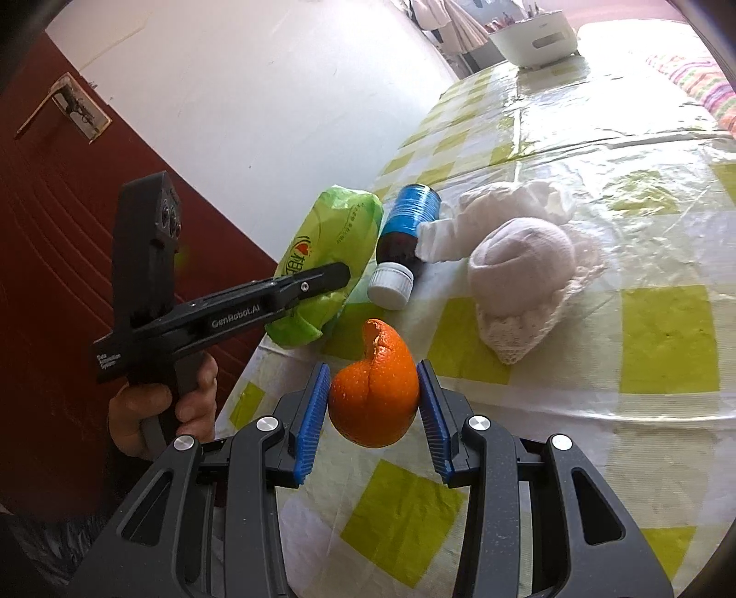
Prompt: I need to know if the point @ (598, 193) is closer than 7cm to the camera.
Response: no

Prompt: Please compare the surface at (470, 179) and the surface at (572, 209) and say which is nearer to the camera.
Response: the surface at (572, 209)

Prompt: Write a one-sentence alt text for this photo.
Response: A black gripper with blue pads holds an orange fruit over a checked tablecloth, while a hand works a second gripper nearby.

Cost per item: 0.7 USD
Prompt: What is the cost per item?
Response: 0.7 USD

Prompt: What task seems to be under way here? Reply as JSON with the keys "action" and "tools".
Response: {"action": "picking up or moving items on a table", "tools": "two hand-held grippers"}

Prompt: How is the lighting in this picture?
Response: Bright, with glare on the shiny table covering

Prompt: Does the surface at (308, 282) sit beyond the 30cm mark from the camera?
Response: no

